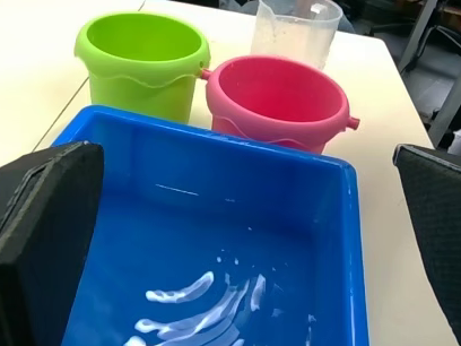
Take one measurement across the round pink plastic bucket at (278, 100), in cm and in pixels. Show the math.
Real size ≈ 10.7 cm
Edge pixels: (208, 85), (350, 116)
Size in pixels = √((350 - 208)² + (116 - 85)²) = 145 px
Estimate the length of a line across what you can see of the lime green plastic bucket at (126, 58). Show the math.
Real size ≈ 9.8 cm
Edge pixels: (76, 47), (198, 74)
Size in pixels = √((198 - 76)² + (74 - 47)²) = 125 px
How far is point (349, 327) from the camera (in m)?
0.204
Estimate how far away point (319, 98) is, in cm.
37.3
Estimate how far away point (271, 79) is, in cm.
39.0
